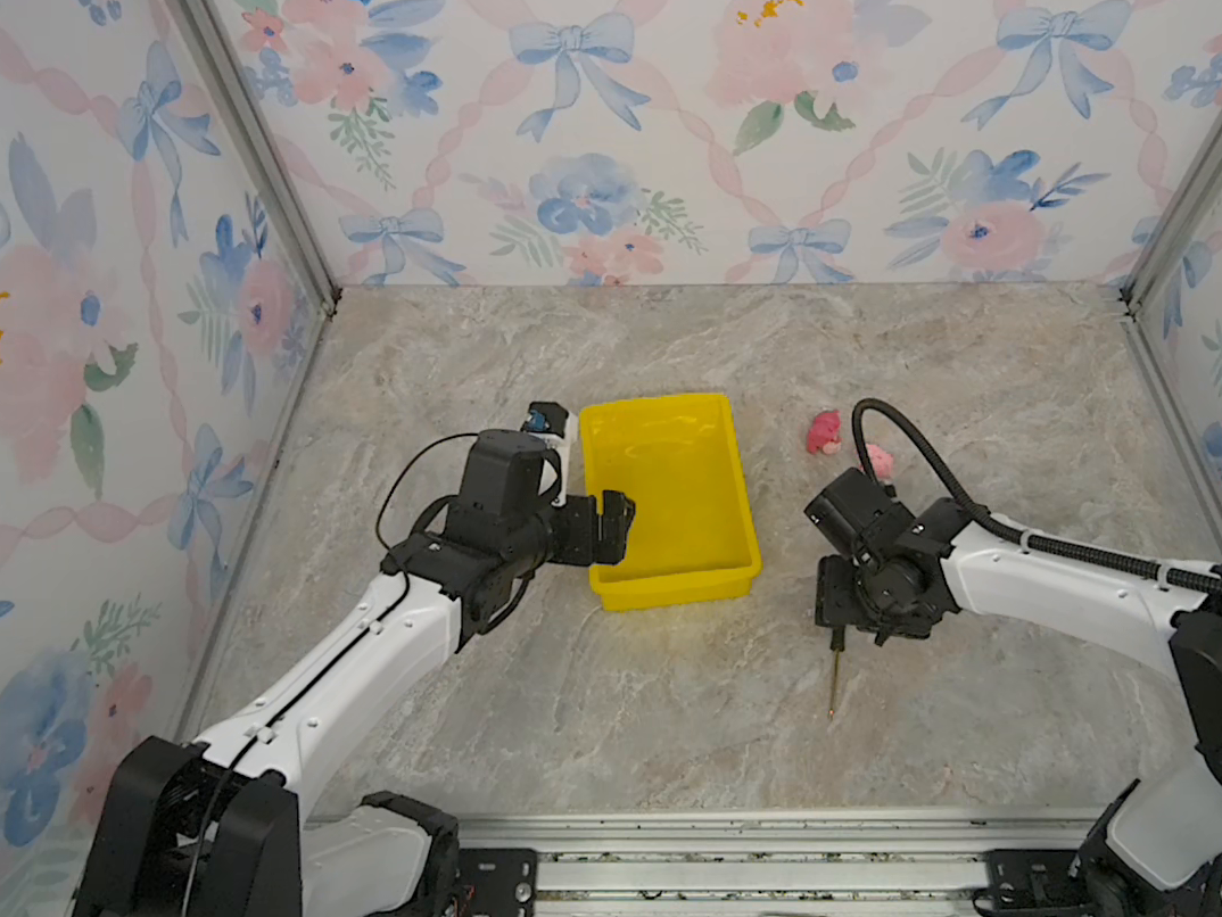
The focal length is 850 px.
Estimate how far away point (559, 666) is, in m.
0.891
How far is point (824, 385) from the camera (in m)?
1.126
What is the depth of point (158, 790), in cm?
41.8
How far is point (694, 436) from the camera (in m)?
1.062
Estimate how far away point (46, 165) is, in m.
0.705
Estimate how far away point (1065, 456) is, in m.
1.051
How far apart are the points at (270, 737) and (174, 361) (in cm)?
59.6
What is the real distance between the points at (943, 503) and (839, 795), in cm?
33.2
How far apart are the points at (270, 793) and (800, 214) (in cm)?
93.6
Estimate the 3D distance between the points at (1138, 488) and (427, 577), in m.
0.845
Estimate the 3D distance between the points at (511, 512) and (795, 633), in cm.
38.9
